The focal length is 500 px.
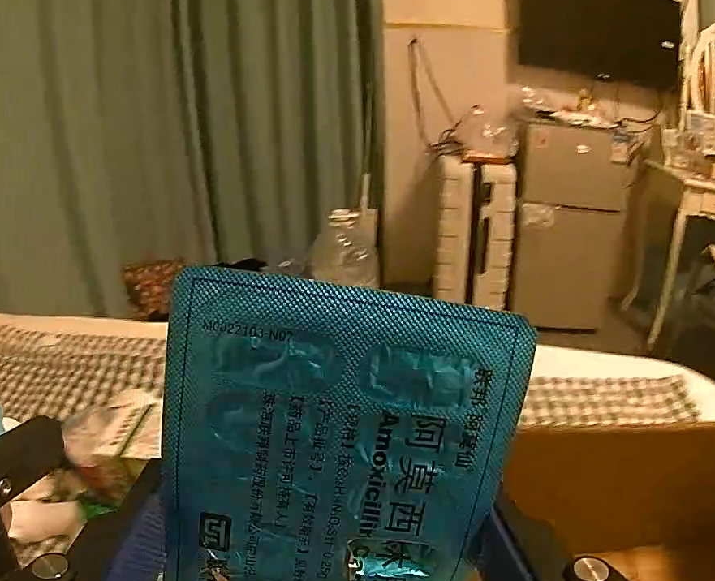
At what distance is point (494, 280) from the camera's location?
1817mm

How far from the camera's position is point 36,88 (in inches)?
46.04

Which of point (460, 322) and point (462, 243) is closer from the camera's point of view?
point (460, 322)

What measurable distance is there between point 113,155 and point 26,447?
1.836m

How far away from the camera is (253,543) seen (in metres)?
0.091

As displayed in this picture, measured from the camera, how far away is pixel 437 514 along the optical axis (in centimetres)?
9.1

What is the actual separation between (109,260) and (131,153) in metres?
0.468

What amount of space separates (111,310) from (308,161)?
1.071m

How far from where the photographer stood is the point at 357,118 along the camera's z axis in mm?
2073

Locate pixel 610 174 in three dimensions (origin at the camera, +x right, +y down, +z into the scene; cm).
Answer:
(91.6, -43.1, 161.9)

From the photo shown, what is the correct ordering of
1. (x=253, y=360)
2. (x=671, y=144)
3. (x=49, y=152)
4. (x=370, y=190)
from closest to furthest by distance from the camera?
1. (x=253, y=360)
2. (x=49, y=152)
3. (x=671, y=144)
4. (x=370, y=190)

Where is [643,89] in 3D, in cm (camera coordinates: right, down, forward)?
(121.3, -87.0, 175.5)

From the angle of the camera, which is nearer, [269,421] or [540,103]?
[269,421]

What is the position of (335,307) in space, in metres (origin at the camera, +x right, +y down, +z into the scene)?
(-0.004, 0.003, 0.091)

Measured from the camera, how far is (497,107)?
1.918 metres

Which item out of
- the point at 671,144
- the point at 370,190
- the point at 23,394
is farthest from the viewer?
the point at 370,190

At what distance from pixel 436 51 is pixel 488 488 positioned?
207.6cm

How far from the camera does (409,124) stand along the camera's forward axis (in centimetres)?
201.9

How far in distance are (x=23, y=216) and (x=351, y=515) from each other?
4.798 ft

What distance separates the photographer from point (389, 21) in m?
1.852

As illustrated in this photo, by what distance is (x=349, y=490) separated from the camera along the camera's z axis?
0.298 ft

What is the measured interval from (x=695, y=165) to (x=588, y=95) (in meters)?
0.519
